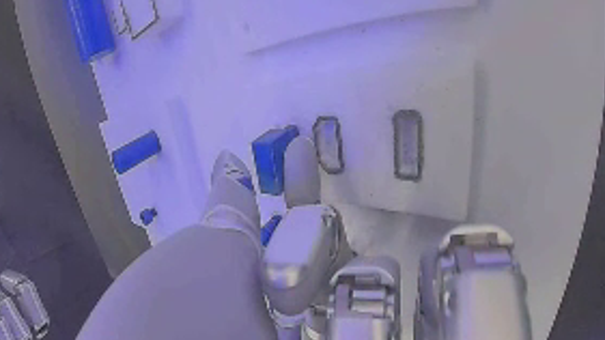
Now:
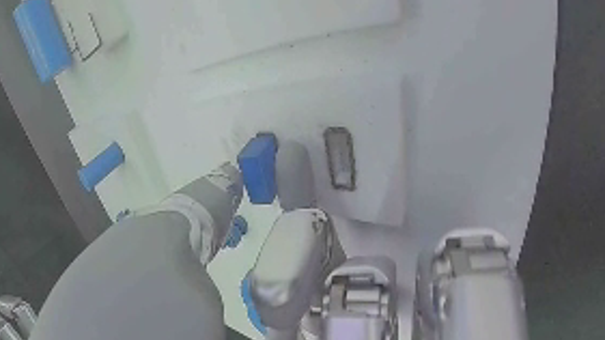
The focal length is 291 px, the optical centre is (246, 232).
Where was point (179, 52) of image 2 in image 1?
[242, 30]
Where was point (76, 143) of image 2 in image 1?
[106, 132]
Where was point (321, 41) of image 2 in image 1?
[395, 27]
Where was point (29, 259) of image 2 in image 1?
[37, 259]
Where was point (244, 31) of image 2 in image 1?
[318, 9]
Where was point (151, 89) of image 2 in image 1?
[202, 73]
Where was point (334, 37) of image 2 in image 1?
[408, 23]
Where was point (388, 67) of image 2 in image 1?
[459, 56]
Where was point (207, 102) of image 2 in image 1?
[265, 85]
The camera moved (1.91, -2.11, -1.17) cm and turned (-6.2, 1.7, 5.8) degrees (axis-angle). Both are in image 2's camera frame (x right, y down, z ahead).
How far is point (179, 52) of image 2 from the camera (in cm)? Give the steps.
Match in image 1: (242, 30)
Lens distortion: too large to triangulate
Depth by eye ≈ 13.4 cm
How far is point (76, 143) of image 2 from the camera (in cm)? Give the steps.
Match in image 1: (106, 132)
Lens distortion: too large to triangulate
Depth by eye ≈ 27.9 cm
